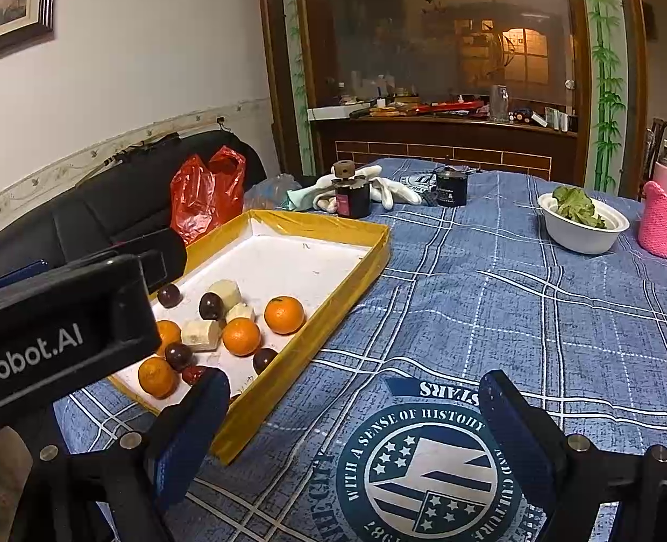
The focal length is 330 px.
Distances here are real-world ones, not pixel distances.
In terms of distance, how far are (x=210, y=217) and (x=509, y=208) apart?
81.8 centimetres

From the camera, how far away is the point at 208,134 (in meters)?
1.391

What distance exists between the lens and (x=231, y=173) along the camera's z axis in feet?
3.079

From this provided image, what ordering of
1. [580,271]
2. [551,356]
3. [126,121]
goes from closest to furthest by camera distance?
[551,356] → [580,271] → [126,121]

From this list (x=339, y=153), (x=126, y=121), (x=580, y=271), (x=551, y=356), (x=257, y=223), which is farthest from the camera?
(x=339, y=153)

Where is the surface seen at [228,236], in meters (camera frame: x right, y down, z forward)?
(-0.152, -0.050, 0.461)

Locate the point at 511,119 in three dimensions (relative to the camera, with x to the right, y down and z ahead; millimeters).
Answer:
(696, -610, 1076)

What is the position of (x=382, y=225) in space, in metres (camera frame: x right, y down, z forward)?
(0.059, -0.054, 0.392)

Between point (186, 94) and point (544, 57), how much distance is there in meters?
1.646

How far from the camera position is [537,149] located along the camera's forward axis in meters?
1.012

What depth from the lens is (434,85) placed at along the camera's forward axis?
1276 mm

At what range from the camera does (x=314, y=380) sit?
0.832ft

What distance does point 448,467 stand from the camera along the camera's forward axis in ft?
0.563

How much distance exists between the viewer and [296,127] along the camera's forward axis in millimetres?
1736

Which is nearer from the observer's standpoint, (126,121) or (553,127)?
(553,127)

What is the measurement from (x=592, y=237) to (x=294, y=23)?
5.681ft

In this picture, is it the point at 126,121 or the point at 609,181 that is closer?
the point at 609,181

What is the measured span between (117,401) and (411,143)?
4.366 ft

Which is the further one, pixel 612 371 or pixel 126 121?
pixel 126 121

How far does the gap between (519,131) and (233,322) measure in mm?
1220

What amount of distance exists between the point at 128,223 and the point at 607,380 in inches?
52.51

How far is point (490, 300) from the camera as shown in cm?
31.2

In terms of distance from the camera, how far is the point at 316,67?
139.8 centimetres
